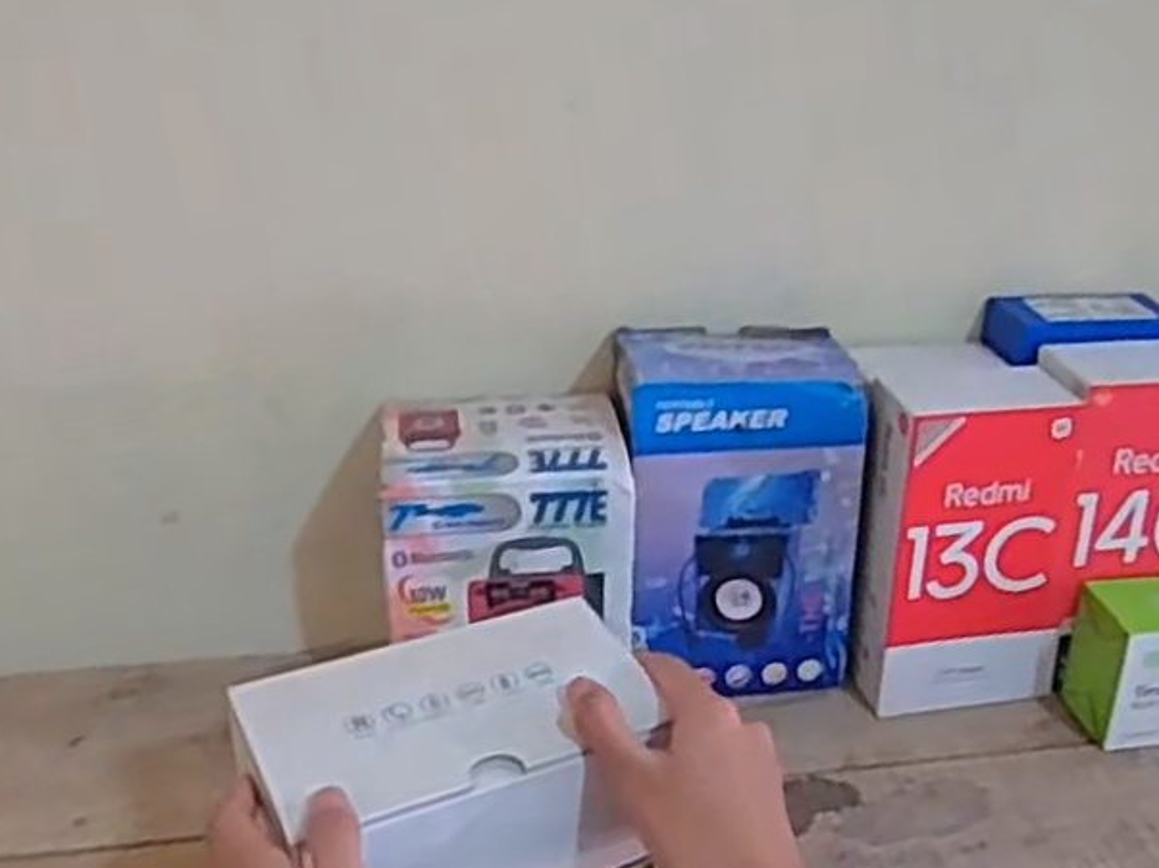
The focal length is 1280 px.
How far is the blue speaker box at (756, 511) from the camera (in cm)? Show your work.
Endpoints: (737, 330), (737, 698)
Real size ≈ 20.0 cm
Size in pixels = 698 − 330 = 368 px
Distance = focal length × real size / size in pixels = 1280 × 20.0 / 368 = 69.6 cm
